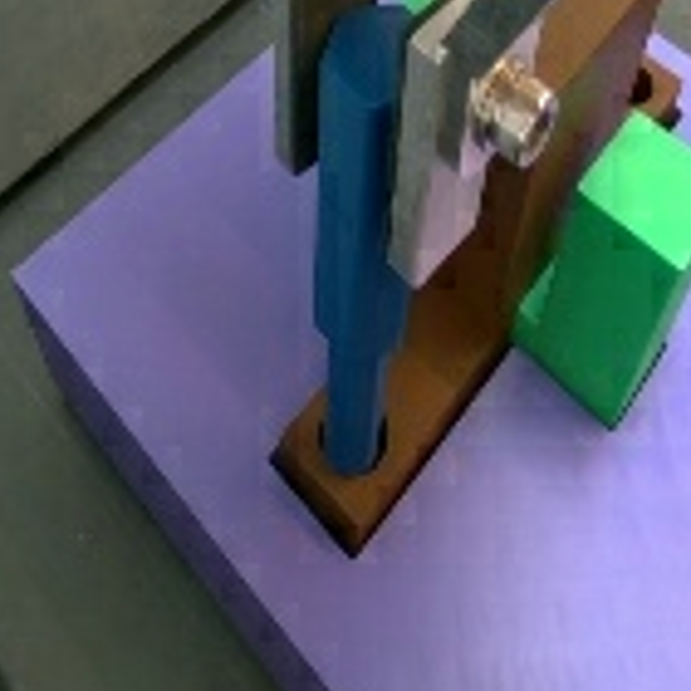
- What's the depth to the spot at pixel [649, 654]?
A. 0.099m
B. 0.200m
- B. 0.200m
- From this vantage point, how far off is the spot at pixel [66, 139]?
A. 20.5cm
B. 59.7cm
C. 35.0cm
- C. 35.0cm
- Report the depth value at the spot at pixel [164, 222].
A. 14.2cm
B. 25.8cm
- B. 25.8cm
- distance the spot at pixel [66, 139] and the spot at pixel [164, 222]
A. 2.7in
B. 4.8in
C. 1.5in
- B. 4.8in
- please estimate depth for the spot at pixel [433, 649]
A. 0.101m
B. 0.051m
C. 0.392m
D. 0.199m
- D. 0.199m
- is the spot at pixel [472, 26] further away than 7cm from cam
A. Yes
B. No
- A. Yes
